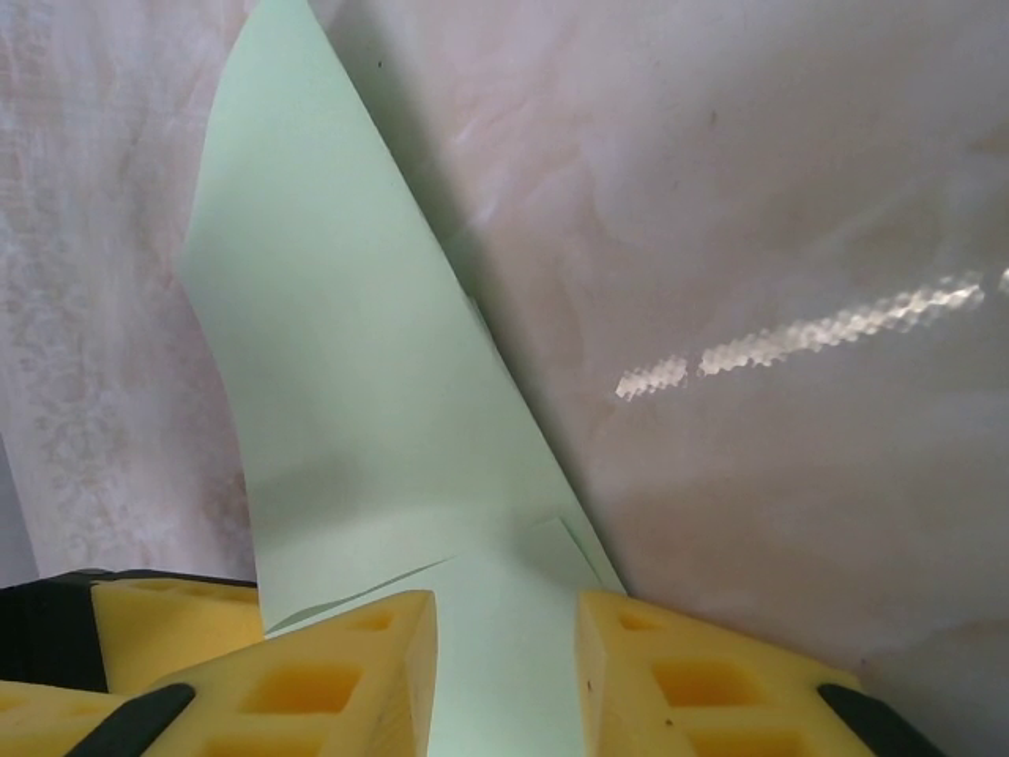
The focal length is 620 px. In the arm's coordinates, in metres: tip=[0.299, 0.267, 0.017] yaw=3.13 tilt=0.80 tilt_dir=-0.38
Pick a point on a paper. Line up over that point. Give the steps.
Paper: at (398, 453)
Where the gripper would land: (548, 596)
Error right in the picture: about -0.036 m
Error up in the picture: about 0.017 m
Picture right, in the arm's axes = (cos(yaw), sin(yaw)) = (cos(3.13), sin(3.13)) = (-1.000, 0.012)
Picture up, in the arm's axes = (-sin(yaw), cos(yaw)) = (-0.012, -1.000)
Move = error right * picture right + error up * picture up = -0.036 * (-1.000, 0.012) + 0.017 * (-0.012, -1.000) = (0.036, -0.017) m
New position = tip + move = (0.299, 0.267) + (0.036, -0.017) = (0.335, 0.250) m
Distance to move = sqrt(0.036^2 + (-0.017)^2) = 0.040 m
Lined up to begin with (within 0.02 m)? 0.040 >= 0.02, so no
